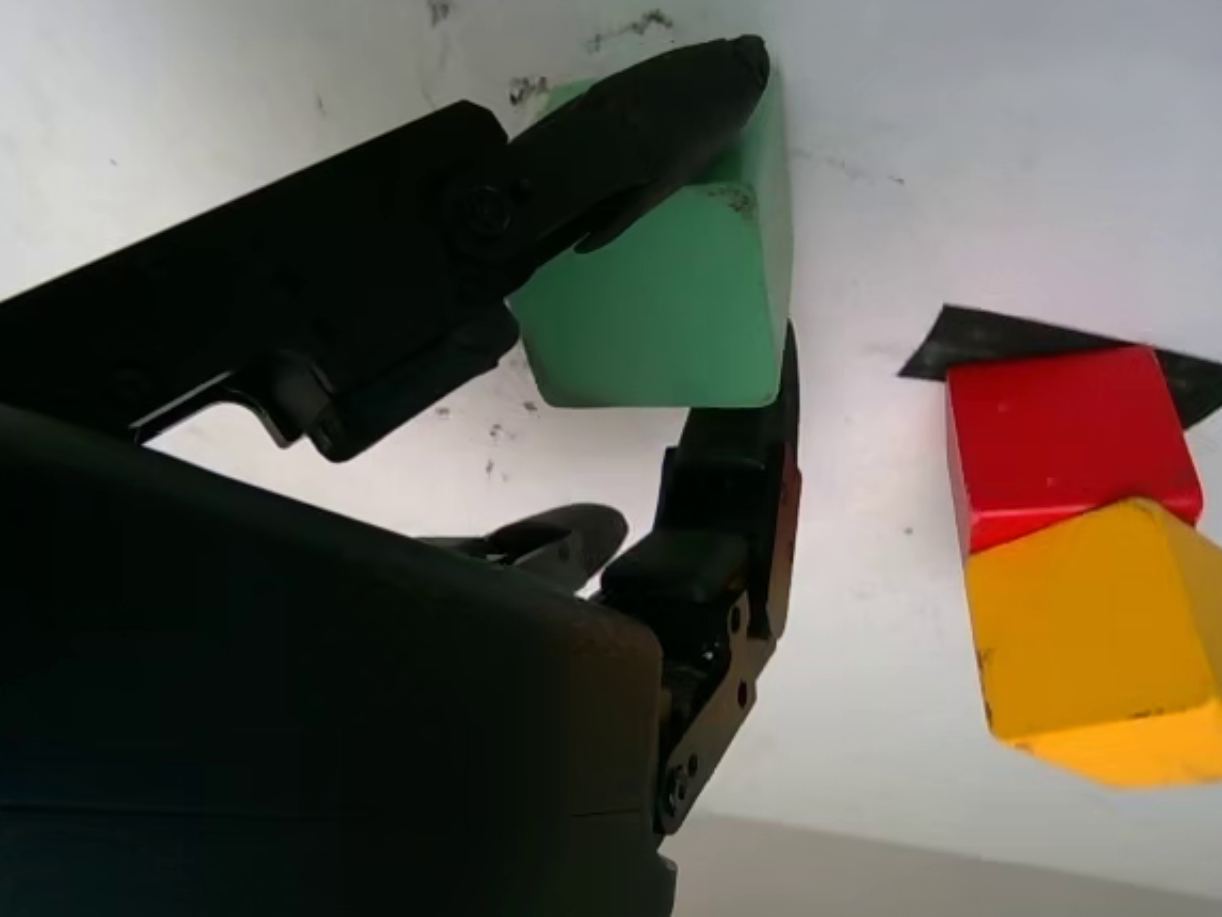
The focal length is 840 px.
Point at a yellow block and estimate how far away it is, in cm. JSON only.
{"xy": [1114, 619], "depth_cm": 17.8}
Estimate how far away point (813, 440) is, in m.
0.268
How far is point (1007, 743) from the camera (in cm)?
18.7
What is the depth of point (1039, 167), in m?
0.178
